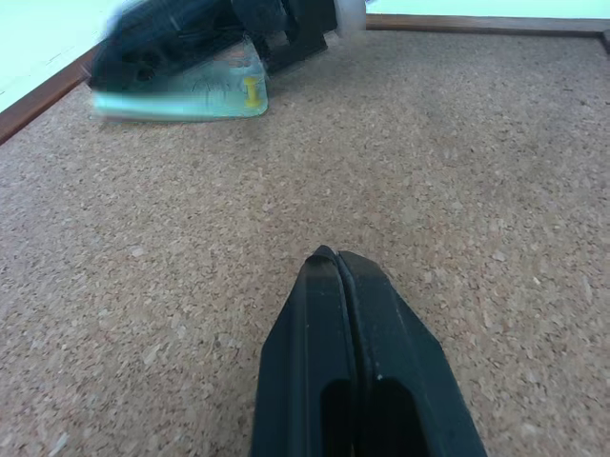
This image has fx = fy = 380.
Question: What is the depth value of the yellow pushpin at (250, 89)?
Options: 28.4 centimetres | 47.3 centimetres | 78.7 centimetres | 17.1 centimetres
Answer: 17.1 centimetres

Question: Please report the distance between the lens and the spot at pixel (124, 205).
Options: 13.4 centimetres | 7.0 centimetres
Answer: 13.4 centimetres

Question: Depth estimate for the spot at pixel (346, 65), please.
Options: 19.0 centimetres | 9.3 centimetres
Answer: 19.0 centimetres

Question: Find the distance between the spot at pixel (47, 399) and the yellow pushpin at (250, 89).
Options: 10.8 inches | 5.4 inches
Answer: 5.4 inches

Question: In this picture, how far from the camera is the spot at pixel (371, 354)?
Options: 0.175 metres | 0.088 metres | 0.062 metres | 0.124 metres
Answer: 0.062 metres

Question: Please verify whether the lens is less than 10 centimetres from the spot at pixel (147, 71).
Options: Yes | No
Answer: No

